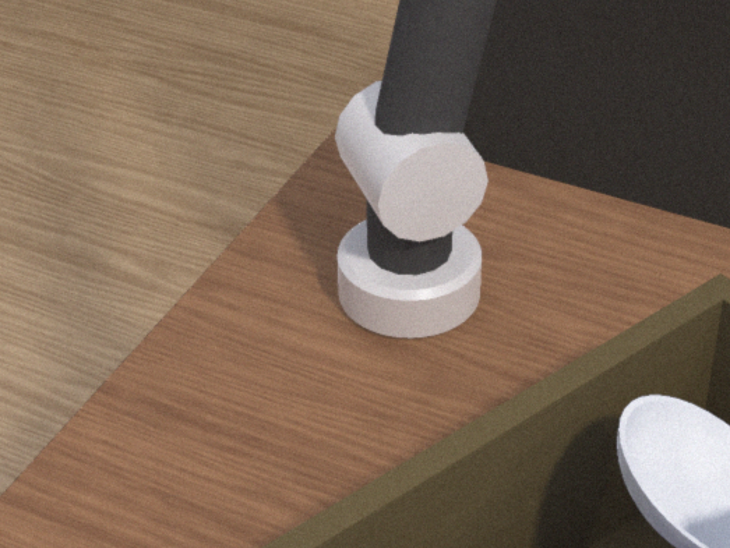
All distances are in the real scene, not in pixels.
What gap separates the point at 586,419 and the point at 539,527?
0.059m

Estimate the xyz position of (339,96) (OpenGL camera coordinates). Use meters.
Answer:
(-0.035, 0.249, -2.400)

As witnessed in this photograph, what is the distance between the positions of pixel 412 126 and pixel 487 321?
0.138 metres

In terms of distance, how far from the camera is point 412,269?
0.932 meters

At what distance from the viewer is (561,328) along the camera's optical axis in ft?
3.123

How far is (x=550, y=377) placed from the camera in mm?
744

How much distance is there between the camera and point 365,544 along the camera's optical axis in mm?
691

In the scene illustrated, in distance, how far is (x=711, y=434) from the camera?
74.6 centimetres

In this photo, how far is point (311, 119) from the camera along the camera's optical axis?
2.358 meters

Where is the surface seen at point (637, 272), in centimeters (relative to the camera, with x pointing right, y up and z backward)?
(15.8, 0.1, -98.9)

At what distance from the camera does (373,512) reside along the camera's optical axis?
2.242 ft

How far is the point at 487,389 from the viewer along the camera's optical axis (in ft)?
2.997

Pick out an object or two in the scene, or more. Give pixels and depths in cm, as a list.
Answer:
- bowl [694, 480]: 73.6 cm
